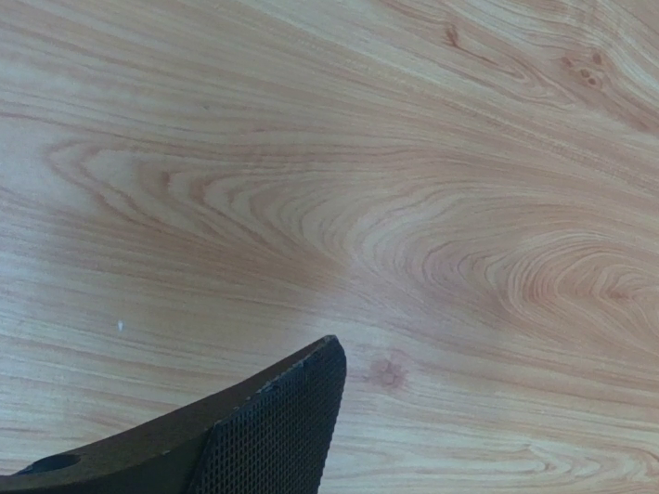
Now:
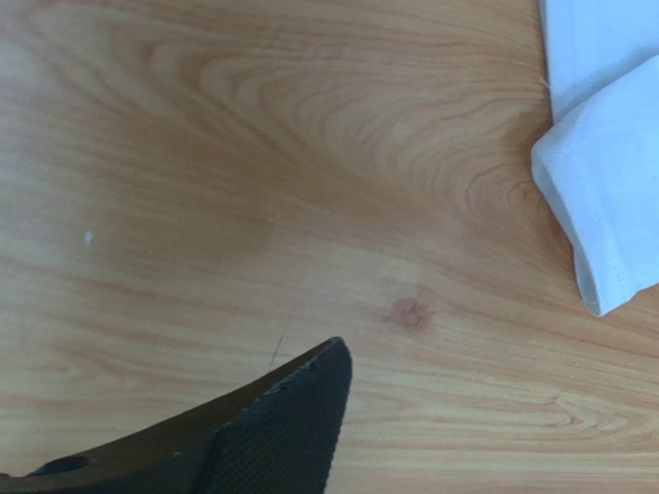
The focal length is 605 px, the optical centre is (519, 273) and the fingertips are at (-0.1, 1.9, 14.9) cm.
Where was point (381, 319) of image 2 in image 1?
[362, 380]
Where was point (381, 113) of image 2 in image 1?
[347, 209]
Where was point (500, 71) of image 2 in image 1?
[438, 168]
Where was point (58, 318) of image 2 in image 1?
[96, 393]
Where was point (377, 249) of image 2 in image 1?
[353, 319]
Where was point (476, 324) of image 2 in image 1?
[445, 380]
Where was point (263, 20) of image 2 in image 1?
[250, 148]
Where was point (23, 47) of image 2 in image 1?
[76, 185]
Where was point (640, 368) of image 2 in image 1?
[603, 412]
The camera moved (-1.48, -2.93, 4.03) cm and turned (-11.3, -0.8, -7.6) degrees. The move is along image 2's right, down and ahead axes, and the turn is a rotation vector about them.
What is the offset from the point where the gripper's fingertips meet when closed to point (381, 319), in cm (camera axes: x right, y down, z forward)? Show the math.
Match in image 1: (362, 380)
Lens distortion: small
Without the rotation = (362, 380) rotated by (11.3, 0.8, 7.6) degrees = (368, 239)
Parallax in y = 239 - 319 = -80 px
Pixels from centre = 239 - 273 = -34 px
Depth = (focal length * move down - pixels from centre * move ahead) / parallax = (605 * (-2.93) - (-34) * 4.03) / (-80) = (-1772.65 - (-137.02)) / (-80) = -1635.63 / (-80) = 20.4 cm
Right of the camera = (x - centre x) * depth / focal length = (381 - 519) * 20.4 / 605 = -4.7 cm
Down from the camera = (y - centre y) * depth / focal length = (319 - 273) * 20.4 / 605 = 1.6 cm
Offset = (right, down, depth) - fingertips = (-4.7, 1.6, 20.4) - (-0.1, 1.9, 14.9) = (-4.6, -0.3, 5.5) cm
Would closing now pinch that exact spot? no
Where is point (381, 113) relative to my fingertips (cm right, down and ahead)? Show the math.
Match in image 1: (347, 209)
Lens distortion: small
Without the rotation = (347, 209) rotated by (11.3, 0.8, 7.6) degrees = (367, 62)
Parallax in y = 62 - 113 = -51 px
Pixels from centre = 62 - 273 = -211 px
Depth = (focal length * move down - pixels from centre * move ahead) / parallax = (605 * (-2.93) - (-211) * 4.03) / (-51) = (-1772.65 - (-850.33)) / (-51) = -922.32 / (-51) = 18.1 cm
Right of the camera = (x - centre x) * depth / focal length = (381 - 519) * 18.1 / 605 = -4.1 cm
Down from the camera = (y - centre y) * depth / focal length = (113 - 273) * 18.1 / 605 = -4.8 cm
Offset = (right, down, depth) - fingertips = (-4.1, -4.8, 18.1) - (-0.1, 1.9, 14.9) = (-4.0, -6.7, 3.2) cm
Would closing now pinch that exact spot? no
